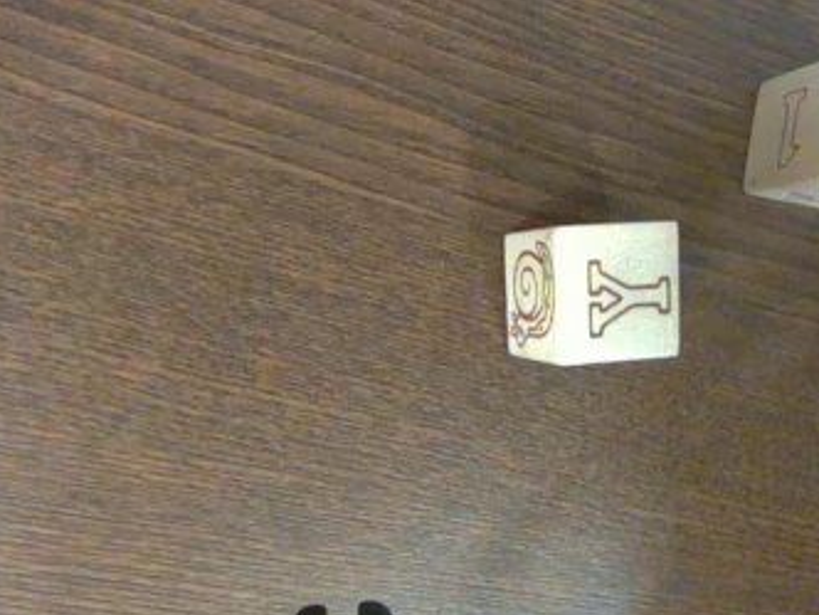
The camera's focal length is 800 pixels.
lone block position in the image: (590, 290)
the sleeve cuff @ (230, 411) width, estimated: not in the image
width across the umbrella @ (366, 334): no umbrella in view
